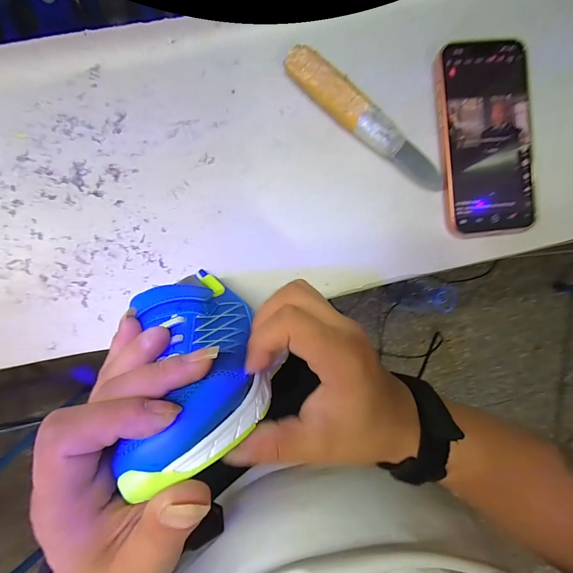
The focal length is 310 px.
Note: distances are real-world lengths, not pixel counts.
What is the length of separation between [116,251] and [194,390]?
0.17 meters

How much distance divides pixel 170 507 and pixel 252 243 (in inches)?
7.85

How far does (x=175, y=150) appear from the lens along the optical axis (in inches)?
10.60

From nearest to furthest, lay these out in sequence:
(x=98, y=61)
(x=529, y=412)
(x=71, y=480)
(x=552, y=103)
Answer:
(x=71, y=480)
(x=98, y=61)
(x=552, y=103)
(x=529, y=412)

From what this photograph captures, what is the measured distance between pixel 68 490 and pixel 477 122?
0.37 metres

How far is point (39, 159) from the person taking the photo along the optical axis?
0.26 meters

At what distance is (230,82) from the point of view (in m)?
0.27

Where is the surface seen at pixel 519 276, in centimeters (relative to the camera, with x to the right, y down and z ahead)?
(81.3, -3.4, 108.0)

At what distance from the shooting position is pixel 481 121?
0.27 meters

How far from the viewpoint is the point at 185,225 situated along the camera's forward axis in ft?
0.89

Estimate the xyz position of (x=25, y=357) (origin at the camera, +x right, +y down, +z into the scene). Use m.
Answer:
(-0.222, 0.060, 0.264)

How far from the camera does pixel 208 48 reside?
26.7cm

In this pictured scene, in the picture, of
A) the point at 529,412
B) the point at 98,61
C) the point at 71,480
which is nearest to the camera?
the point at 71,480

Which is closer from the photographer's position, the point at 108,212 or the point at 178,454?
the point at 178,454

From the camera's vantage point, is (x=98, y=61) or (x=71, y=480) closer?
(x=71, y=480)

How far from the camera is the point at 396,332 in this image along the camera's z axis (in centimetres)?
103.3

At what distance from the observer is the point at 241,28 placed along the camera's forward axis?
270 mm

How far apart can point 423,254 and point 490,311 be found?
95.7 cm

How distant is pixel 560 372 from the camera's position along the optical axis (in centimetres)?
106.6

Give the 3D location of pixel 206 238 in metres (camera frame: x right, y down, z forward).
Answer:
(-0.070, -0.043, 0.272)

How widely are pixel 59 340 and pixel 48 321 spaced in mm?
18

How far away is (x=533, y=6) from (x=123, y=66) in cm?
37.3
